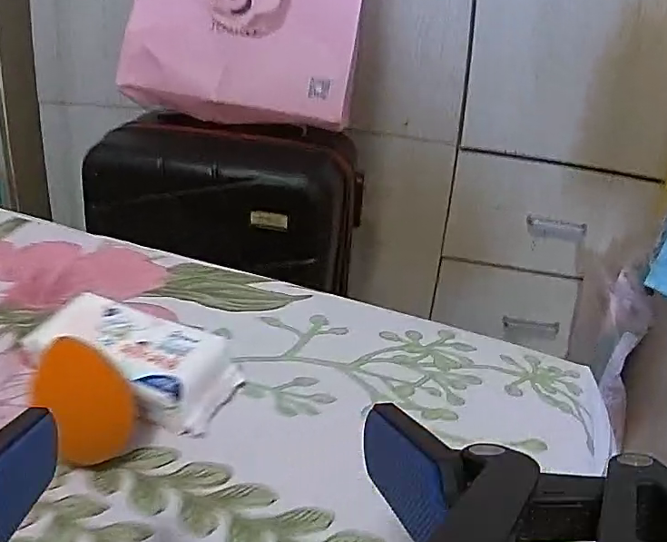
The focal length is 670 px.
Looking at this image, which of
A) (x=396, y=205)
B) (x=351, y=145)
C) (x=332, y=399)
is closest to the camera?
(x=332, y=399)

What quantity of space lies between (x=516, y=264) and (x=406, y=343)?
2.618 ft

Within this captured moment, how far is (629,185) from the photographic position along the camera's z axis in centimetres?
97.9

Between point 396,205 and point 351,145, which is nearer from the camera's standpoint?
point 351,145

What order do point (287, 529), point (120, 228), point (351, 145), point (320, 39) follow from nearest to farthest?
point (287, 529) → point (320, 39) → point (120, 228) → point (351, 145)

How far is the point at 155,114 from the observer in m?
0.937

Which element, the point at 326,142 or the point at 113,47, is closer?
the point at 326,142

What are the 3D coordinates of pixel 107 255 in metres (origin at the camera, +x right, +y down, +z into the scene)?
(-0.126, -0.009, 0.365)

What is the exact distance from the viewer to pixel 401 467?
12.2 cm

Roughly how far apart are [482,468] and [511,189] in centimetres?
96.4

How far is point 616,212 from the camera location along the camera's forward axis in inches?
39.58

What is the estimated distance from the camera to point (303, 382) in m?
0.294

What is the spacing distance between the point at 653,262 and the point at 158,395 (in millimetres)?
537

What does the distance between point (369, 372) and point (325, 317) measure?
1.78 inches

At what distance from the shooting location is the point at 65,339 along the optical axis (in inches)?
8.80

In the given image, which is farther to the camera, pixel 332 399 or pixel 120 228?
pixel 120 228

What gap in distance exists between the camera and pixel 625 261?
38.90 inches

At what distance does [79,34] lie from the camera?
3.251 ft

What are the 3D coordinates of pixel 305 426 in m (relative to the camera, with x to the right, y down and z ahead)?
(-0.010, 0.063, 0.271)

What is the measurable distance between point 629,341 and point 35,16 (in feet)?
3.476

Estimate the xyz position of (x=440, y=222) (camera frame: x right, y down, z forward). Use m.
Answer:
(0.171, -0.075, 1.063)

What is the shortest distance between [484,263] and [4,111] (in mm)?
962

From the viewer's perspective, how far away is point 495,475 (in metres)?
0.094
